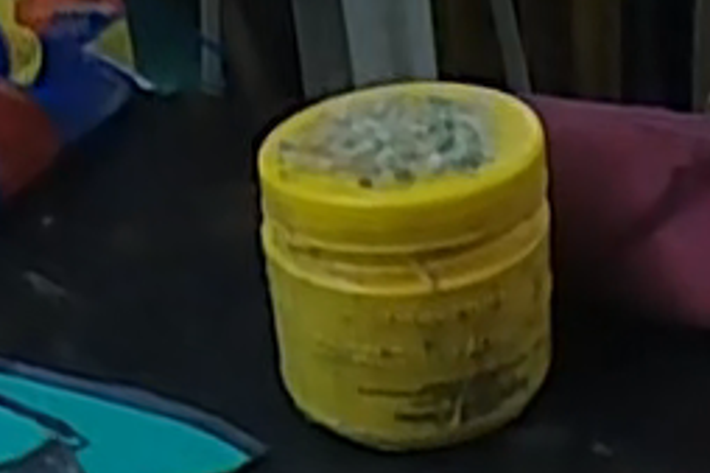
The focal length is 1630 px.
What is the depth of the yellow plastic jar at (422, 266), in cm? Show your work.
Endpoints: (400, 82), (400, 452)
Physical size ~ 13.0 cm
Apparent size = 452 - 82 = 370 px
Distance = focal length * physical size / apparent size = 1630 * 13.0 / 370 = 57.3 cm
